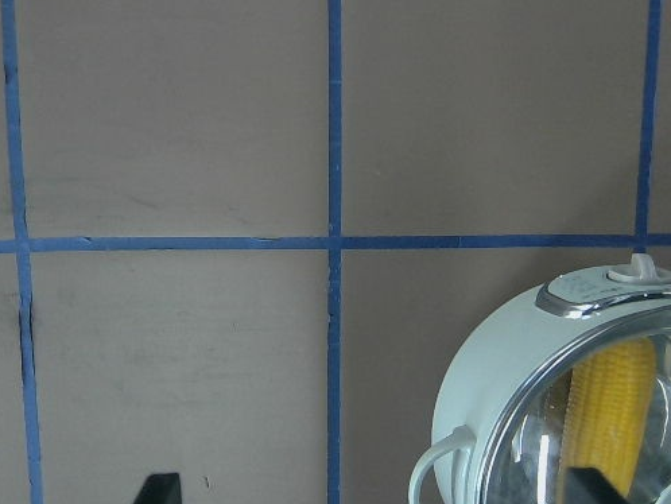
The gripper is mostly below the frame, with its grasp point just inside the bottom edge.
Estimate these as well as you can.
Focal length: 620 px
Relative to the gripper, is the pot at pixel (477, 379) on the left?
Options: No | Yes
-> No
What is the remaining forward travel for the fingers to reach the pot at pixel (477, 379)?
Options: 0.248 m | 0.381 m
-> 0.248 m
